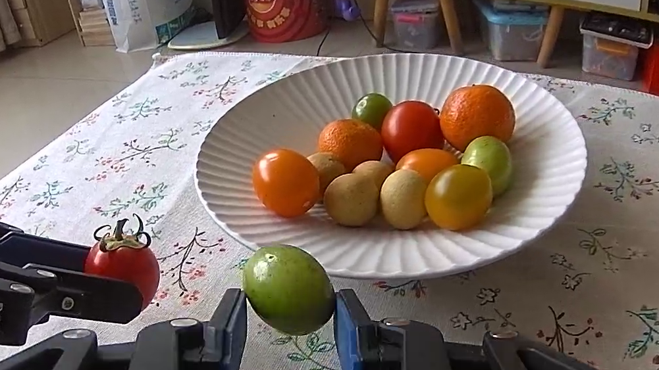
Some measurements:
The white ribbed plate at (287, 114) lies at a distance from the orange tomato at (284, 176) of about 4 in.
